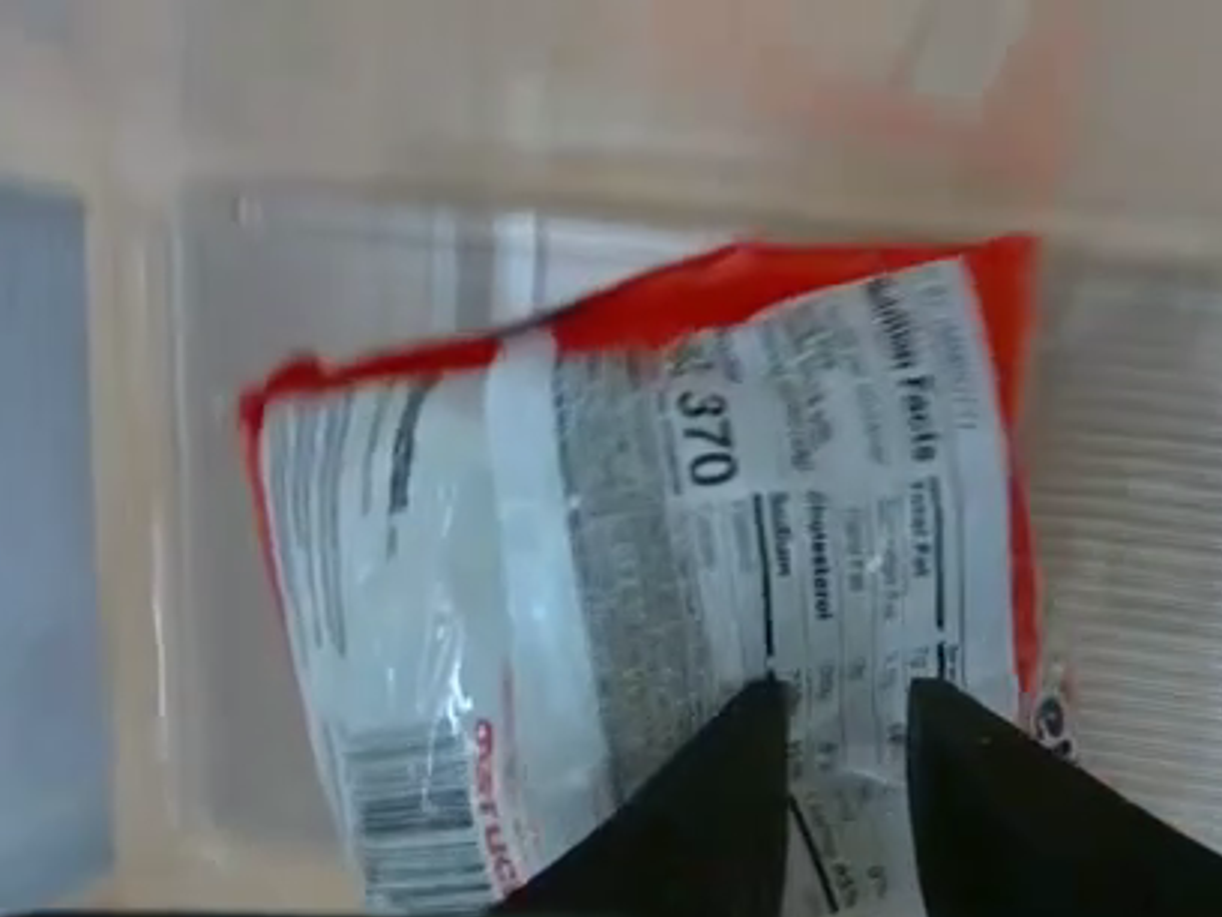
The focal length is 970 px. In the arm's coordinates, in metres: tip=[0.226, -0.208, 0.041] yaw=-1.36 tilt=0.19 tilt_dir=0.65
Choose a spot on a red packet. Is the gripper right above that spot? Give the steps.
Red packet: at (654, 567)
Spot straight below the gripper: (841, 704)
Offset right in the image ≈ -0.022 m
Offset up in the image ≈ 0.016 m
Image right, in the arm's axes = (cos(yaw), sin(yaw)) = (cos(-1.36), sin(-1.36)) = (0.209, -0.978)
Image up, in the arm's axes = (-sin(yaw), cos(yaw)) = (0.978, 0.209)
Move = offset right * image right + offset up * image up = -0.022 * (0.209, -0.978) + 0.016 * (0.978, 0.209) = (0.011, 0.025) m
New position = tip + move = (0.226, -0.208) + (0.011, 0.025) = (0.237, -0.183) m
Length of the move = sqrt(0.011^2 + 0.025^2) = 0.027 m
Lined up (within 0.02 m)? 0.027 >= 0.02, so no
